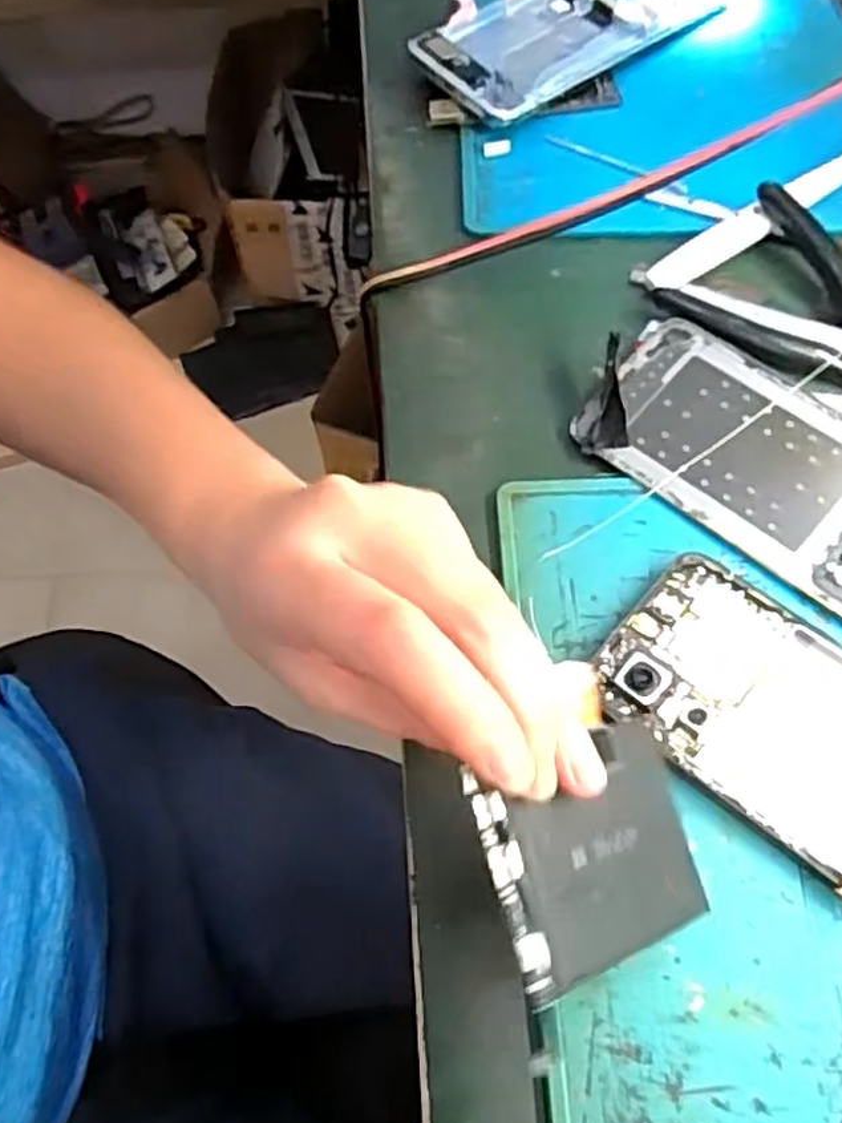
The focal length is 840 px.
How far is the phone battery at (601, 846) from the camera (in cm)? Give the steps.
Edges: (462, 771), (538, 1006)
Real size ≈ 7.2 cm
Size in the image = √((538 - 462)² + (1006 - 771)²) = 247 px
Depth = focal length · real size / size in the image = 840 · 7.2 / 247 = 24.5 cm
